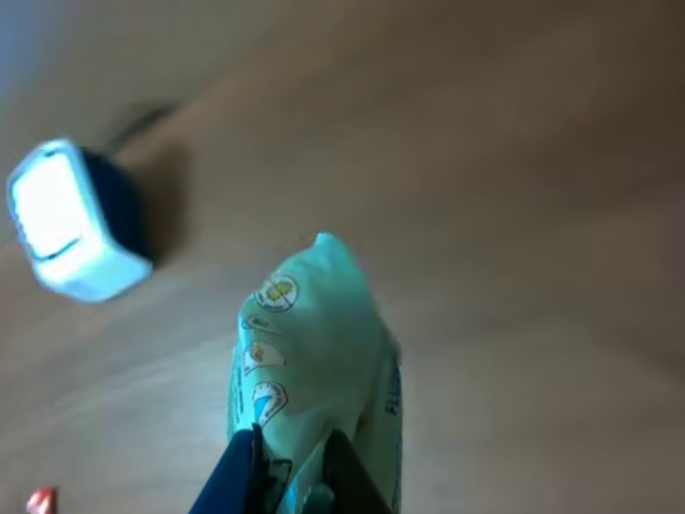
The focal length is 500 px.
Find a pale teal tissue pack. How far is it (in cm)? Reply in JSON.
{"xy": [315, 366], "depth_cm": 10.5}
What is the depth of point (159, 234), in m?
0.445
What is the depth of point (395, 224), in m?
0.306
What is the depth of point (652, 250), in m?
0.225
